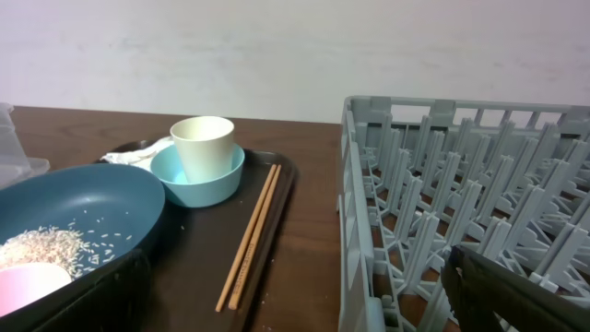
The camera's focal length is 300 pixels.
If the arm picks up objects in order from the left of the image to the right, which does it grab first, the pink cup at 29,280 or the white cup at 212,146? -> the pink cup
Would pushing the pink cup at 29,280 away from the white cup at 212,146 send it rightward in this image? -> no
